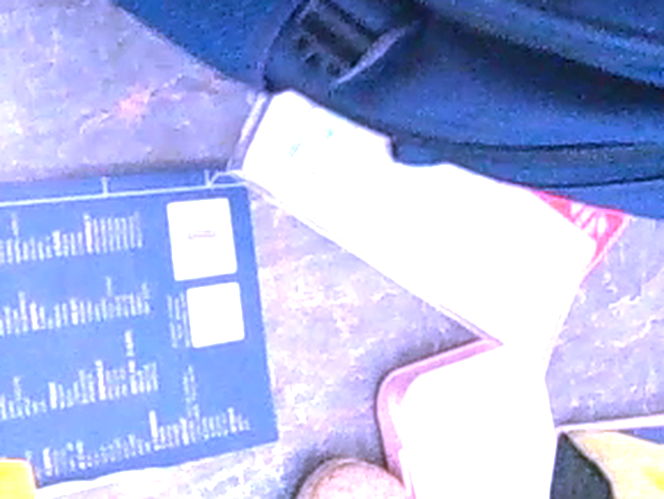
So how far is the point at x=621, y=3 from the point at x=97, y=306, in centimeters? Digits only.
25.1

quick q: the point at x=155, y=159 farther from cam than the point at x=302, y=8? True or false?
True.

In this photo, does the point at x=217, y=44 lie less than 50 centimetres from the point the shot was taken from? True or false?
True.

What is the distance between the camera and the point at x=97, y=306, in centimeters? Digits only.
38.2

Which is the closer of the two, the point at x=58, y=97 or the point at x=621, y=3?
point at x=621, y=3

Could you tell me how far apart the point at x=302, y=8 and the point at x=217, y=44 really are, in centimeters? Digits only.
3.4

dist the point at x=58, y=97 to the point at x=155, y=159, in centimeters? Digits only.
5.2

